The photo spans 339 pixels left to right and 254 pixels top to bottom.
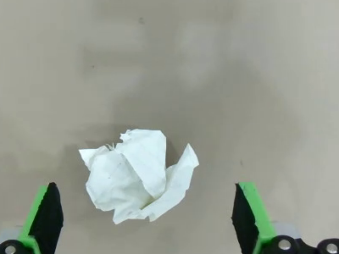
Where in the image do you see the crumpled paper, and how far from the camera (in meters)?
(137, 174), 0.152 meters

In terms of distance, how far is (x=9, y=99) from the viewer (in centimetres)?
16.7

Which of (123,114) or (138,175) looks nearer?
(138,175)

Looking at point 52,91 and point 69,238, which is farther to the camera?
point 69,238

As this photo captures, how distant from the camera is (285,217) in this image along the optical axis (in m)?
0.20

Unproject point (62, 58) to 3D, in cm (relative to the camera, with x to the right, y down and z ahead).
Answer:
(-6.0, -3.8, 16.2)

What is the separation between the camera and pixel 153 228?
196 mm

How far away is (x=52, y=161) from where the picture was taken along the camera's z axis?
17.9 centimetres

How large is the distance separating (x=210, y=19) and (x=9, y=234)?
141 millimetres

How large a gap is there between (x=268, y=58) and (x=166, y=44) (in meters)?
0.06

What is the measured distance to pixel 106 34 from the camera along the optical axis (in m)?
0.16

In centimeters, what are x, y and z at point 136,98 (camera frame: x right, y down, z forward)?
(-1.8, -1.6, 17.0)

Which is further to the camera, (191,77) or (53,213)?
(191,77)

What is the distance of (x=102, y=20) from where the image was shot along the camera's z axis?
15.7 cm

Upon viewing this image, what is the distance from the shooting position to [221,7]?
0.518ft

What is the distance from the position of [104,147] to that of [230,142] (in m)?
0.07

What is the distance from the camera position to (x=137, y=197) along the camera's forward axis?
6.26 inches

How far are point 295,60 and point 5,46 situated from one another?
17.0 cm
